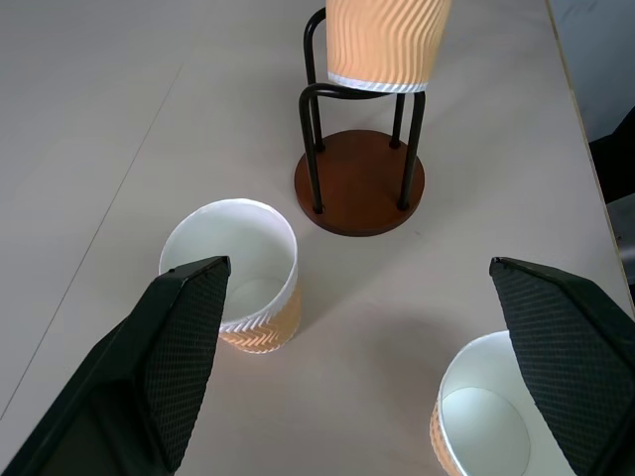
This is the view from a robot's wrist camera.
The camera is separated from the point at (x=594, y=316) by 6.7 cm.
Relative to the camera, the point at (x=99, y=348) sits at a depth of 6.4 cm.
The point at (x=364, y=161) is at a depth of 32.5 cm.
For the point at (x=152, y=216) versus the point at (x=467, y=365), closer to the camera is the point at (x=467, y=365).
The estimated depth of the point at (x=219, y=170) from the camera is 34.0 cm.
